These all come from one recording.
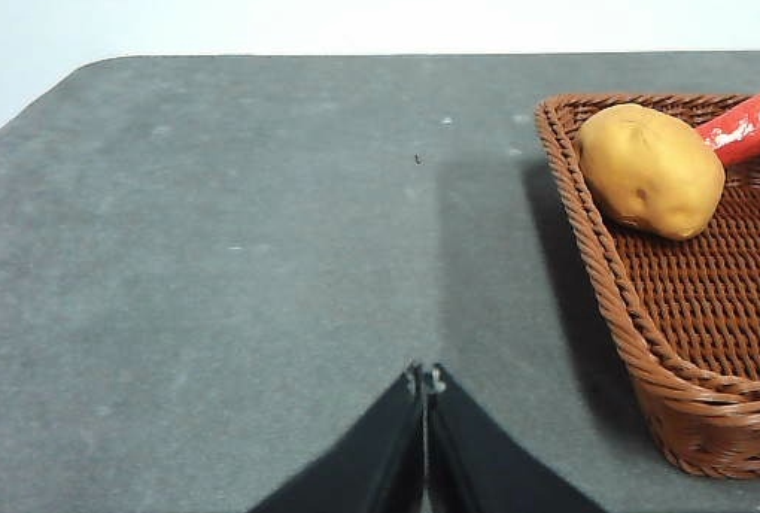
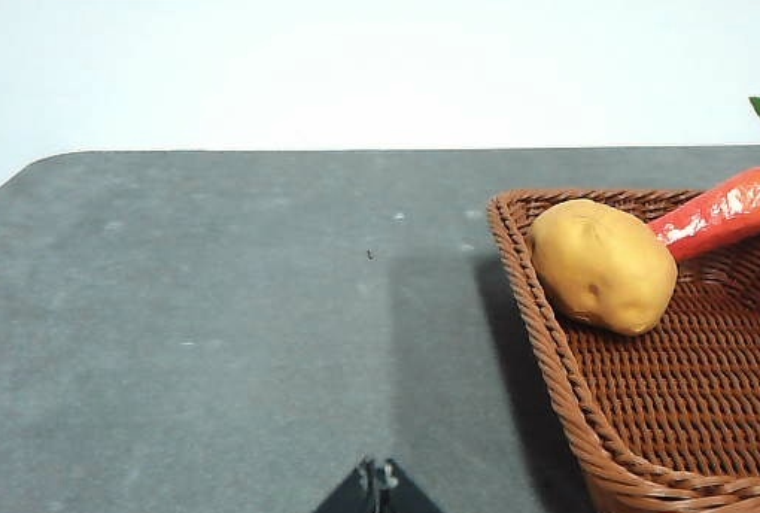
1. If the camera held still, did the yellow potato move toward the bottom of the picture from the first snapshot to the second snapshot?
yes
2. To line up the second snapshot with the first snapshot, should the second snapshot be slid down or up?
up
